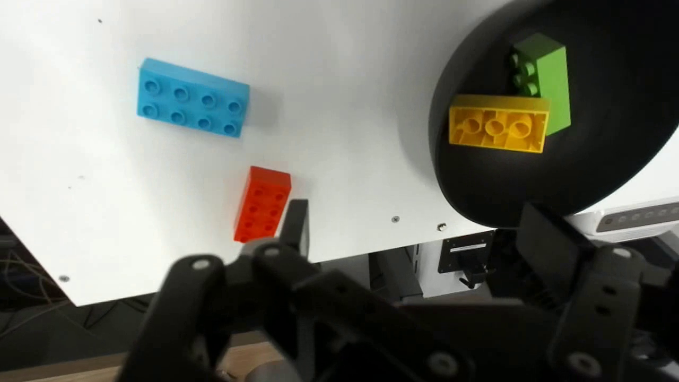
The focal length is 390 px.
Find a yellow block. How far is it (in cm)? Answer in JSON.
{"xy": [494, 121], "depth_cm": 27.1}
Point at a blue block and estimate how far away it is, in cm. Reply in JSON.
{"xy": [189, 98], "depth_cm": 24.7}
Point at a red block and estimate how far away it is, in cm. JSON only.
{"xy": [267, 184], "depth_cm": 29.4}
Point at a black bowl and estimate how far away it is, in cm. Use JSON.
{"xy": [616, 33], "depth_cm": 25.4}
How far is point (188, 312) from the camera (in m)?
0.089
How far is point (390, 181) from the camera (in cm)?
33.0
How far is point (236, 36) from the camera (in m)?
0.248
